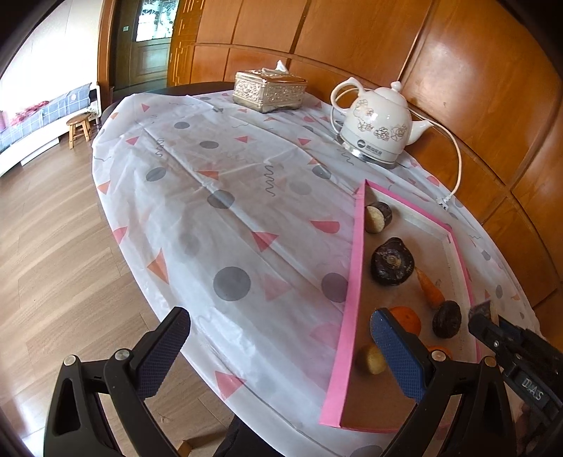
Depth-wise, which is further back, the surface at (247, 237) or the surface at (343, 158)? Farther: the surface at (343, 158)
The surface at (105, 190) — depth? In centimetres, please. 21.8 centimetres or so.
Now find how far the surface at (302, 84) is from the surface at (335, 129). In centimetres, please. Estimated: 16.8 centimetres.
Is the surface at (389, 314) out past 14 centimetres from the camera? No.
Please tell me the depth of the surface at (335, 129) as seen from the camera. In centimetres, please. The surface at (335, 129) sits about 46.1 centimetres away.
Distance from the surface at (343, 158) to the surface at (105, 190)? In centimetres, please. Best guess: 39.6 centimetres.
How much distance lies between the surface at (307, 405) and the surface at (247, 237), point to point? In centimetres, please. roughly 15.8 centimetres
